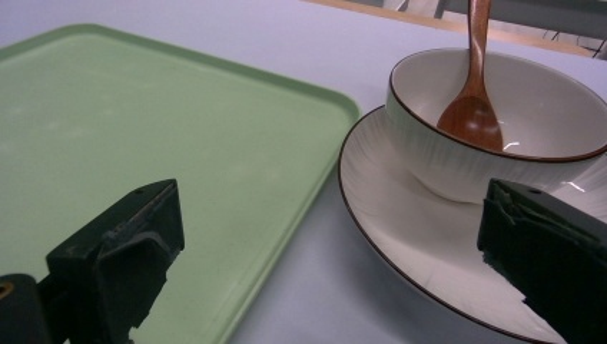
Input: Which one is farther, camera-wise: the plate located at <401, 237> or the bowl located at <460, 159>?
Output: The more distant is the plate.
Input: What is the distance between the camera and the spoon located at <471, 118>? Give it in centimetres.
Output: Its depth is about 19.4 centimetres.
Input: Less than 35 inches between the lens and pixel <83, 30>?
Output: Yes
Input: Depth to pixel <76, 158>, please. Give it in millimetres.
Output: Approximately 230 millimetres.
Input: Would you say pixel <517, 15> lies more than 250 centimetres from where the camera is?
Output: No
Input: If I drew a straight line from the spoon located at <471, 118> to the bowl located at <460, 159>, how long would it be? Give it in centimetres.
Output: I'd say 6.2 centimetres.
